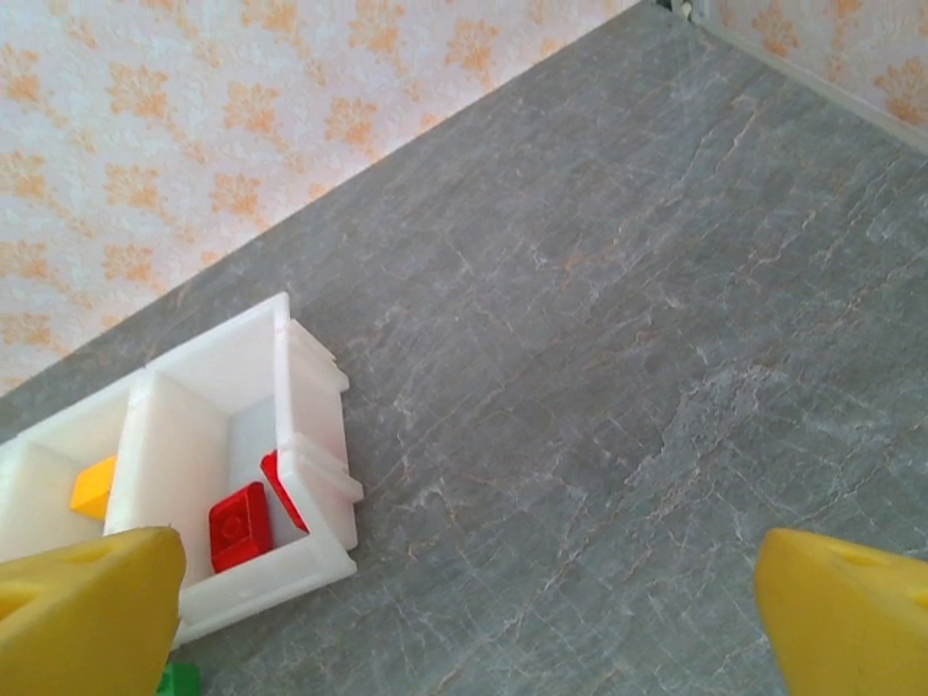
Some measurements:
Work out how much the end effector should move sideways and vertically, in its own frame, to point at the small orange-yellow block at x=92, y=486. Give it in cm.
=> 28.4 centimeters left, then 20.9 centimeters down.
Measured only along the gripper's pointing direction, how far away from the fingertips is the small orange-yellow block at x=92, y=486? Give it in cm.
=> Approximately 26.4 centimeters.
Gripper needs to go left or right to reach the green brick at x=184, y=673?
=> Left.
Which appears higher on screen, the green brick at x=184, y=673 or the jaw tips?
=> The jaw tips.
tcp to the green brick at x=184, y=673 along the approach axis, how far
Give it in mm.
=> Approximately 143 millimeters.
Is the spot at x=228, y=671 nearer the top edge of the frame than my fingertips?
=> No.
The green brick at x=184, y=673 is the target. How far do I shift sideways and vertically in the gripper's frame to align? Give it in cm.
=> 16.8 centimeters left, then 24.7 centimeters down.
